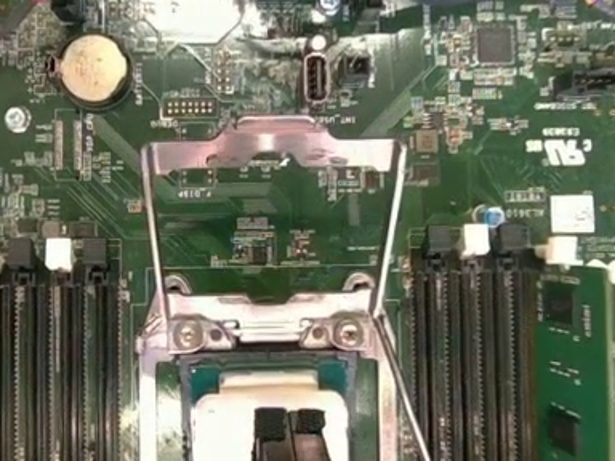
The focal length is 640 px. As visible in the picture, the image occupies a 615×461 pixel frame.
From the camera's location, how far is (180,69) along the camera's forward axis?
18.8 cm

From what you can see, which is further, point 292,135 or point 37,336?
point 37,336

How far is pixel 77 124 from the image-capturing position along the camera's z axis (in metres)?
0.185

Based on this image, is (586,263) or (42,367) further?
(586,263)

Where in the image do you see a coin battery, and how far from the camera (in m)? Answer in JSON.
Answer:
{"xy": [90, 71], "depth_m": 0.179}

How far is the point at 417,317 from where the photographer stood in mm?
194

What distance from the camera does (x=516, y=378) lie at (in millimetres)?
196

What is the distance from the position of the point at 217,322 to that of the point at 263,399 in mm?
25

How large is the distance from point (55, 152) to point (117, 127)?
0.020 m

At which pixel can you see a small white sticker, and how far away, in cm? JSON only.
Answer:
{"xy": [569, 212], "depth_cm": 20.1}

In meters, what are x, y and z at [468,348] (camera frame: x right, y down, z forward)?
(0.047, 0.035, 0.195)

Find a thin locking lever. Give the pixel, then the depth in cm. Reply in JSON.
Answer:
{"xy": [405, 404], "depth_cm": 19.4}

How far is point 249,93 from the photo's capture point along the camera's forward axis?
0.190m

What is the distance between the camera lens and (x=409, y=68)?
7.72 inches

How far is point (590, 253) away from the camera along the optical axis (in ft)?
0.665

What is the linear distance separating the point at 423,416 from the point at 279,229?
7.0cm

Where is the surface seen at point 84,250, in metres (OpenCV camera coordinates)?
(-0.061, 0.005, 0.169)

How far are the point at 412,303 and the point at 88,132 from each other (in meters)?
0.110

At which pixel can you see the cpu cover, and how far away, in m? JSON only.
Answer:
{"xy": [274, 140], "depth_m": 0.143}

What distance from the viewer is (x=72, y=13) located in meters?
0.178
